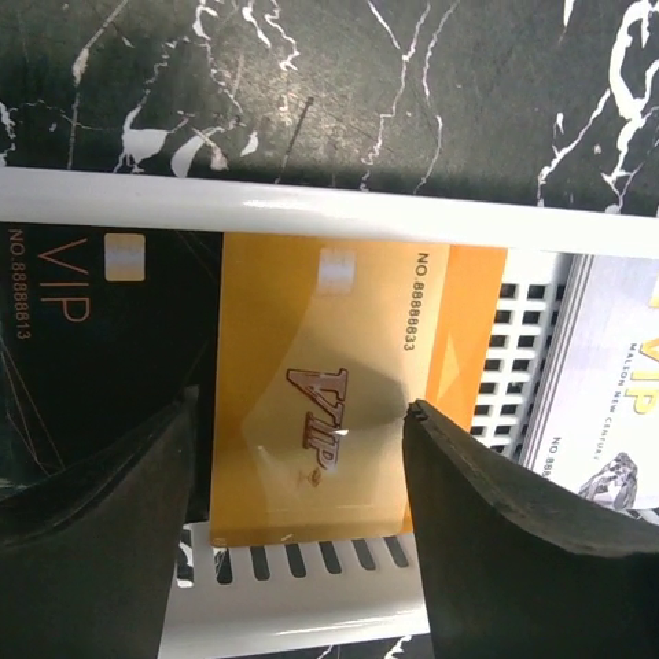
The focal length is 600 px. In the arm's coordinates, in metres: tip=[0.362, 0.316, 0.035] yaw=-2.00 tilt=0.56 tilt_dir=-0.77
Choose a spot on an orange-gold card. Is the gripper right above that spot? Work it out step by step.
Orange-gold card: pixel (356, 316)
Spot straight below the gripper: (295, 411)
Gap right in the picture ≈ 0.016 m
Gap up in the picture ≈ 0.024 m
Picture right, in the arm's axes = (cos(yaw), sin(yaw)) = (cos(-2.00), sin(-2.00)) = (-0.416, -0.909)
Picture up, in the arm's axes = (-sin(yaw), cos(yaw)) = (0.909, -0.416)
Move = gap right * picture right + gap up * picture up = 0.016 * (-0.416, -0.909) + 0.024 * (0.909, -0.416) = (0.015, -0.025) m
Target = tip + move = (0.362, 0.316) + (0.015, -0.025) = (0.377, 0.291) m
Length of the move = sqrt(0.015^2 + (-0.025)^2) = 0.029 m
Lined up (within 0.02 m)? 0.029 >= 0.02, so no
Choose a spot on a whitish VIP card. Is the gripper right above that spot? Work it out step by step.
Whitish VIP card: pixel (655, 309)
Spot straight below the gripper: (295, 411)
Gap right in the picture ≈ 0.105 m
Gap up in the picture ≈ 0.018 m
Picture right, in the arm's axes = (cos(yaw), sin(yaw)) = (cos(-2.00), sin(-2.00)) = (-0.416, -0.909)
Picture up, in the arm's axes = (-sin(yaw), cos(yaw)) = (0.909, -0.416)
Move = gap right * picture right + gap up * picture up = 0.105 * (-0.416, -0.909) + 0.018 * (0.909, -0.416) = (-0.027, -0.103) m
Target = tip + move = (0.362, 0.316) + (-0.027, -0.103) = (0.335, 0.213) m
Length of the move = sqrt((-0.027)^2 + (-0.103)^2) = 0.106 m
Lined up (within 0.02 m)? 0.106 >= 0.02, so no
